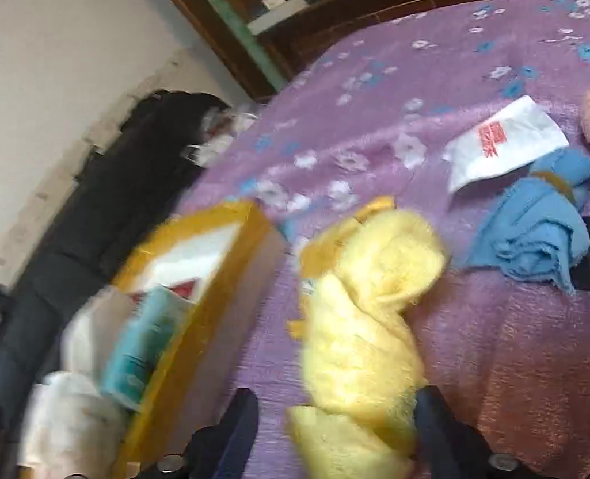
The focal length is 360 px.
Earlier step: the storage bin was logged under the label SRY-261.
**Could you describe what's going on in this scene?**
A gripper is reaching toward a bundled yellow cloth on a purple, flower-patterned cover. A rolled blue cloth and a white packet with red print lie to the right, while an open yellow-edged box holding several items sits on the left. Something black and padded-looking is in the background beside a pale wall.

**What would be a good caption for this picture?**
A gripper closes in on a bundled cloth on a flowery purple cover.

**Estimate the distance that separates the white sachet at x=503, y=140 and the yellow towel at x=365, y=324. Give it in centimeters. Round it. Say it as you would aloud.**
Fourteen centimetres.

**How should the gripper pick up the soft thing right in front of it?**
Close the jaws gently around its thick middle and lift slowly so the folds don't come loose.

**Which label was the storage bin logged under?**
SRY-261

